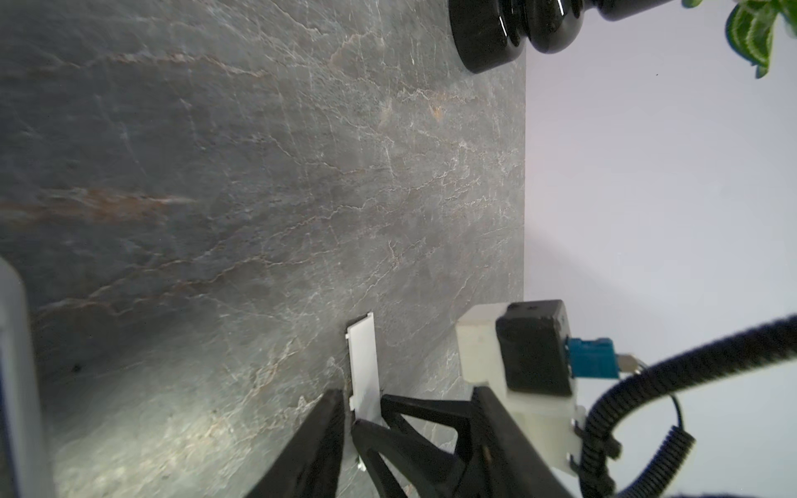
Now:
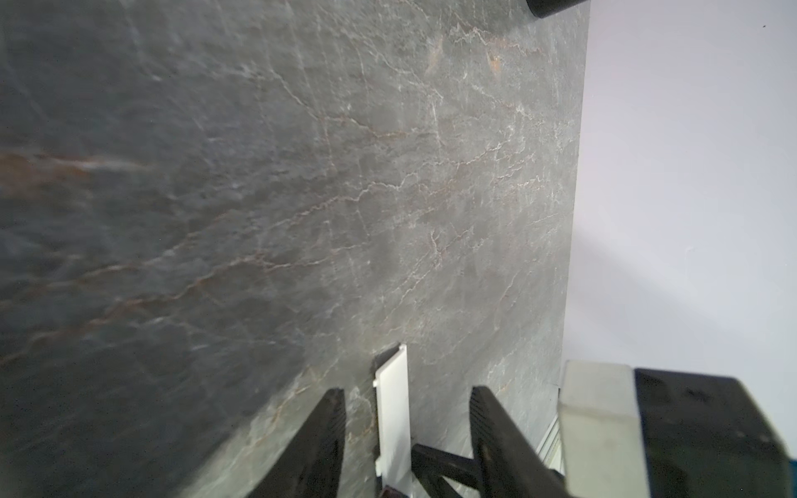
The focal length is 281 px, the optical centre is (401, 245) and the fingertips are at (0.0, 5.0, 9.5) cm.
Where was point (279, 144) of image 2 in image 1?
[275, 182]
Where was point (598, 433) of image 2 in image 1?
[475, 334]
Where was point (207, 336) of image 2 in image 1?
[229, 308]
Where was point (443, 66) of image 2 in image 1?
[392, 119]
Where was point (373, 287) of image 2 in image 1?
[343, 282]
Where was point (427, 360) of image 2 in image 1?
[390, 343]
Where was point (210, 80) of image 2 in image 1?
[233, 146]
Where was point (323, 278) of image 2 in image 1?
[305, 273]
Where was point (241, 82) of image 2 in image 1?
[251, 145]
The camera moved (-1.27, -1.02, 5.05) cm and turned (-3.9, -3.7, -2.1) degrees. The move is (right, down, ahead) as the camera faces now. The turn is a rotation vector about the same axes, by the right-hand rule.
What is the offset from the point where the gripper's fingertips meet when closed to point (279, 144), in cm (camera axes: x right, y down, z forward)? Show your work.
Match in image 1: (275, 182)
Lens distortion: small
Corrected for the turn = (275, 182) rotated by (3.9, 3.7, 2.1) degrees = (297, 159)
Parallax in x = 297 − 279 = 18 px
Pixels from centre = 297 − 401 = -104 px
Depth = (focal length × move right − pixels from centre × move ahead) / parallax = (281 × (-1.27) − (-104) × 5.05) / 18 = (-356.87 − (-525.2)) / 18 = 168.33 / 18 = 9.4 cm
Right of the camera ≈ -4.1 cm
Down from the camera ≈ -3.2 cm
From the fingertips = (right, down, depth) − fingertips = (-4.1, -3.2, 9.4) − (0.0, 5.0, 9.5) = (-4.1, -8.2, -0.1) cm
Between the fingers? no
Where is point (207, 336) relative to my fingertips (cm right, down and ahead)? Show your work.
Match in image 1: (229, 308)
Lens distortion: small
Corrected for the turn = (229, 308) rotated by (3.9, 3.7, 2.1) degrees = (253, 281)
Parallax in y = 281 − 336 = -55 px
Pixels from centre = 281 − 245 = 36 px
Depth = (focal length × move down − pixels from centre × move ahead) / parallax = (281 × (-1.02) − 36 × 5.05) / (-55) = (-286.62 − 181.8) / (-55) = -468.42 / (-55) = 8.5 cm
Right of the camera ≈ -5.9 cm
Down from the camera ≈ 2.6 cm
From the fingertips = (right, down, depth) − fingertips = (-5.9, 2.6, 8.5) − (0.0, 5.0, 9.5) = (-5.9, -2.4, -1.0) cm
Between the fingers? no
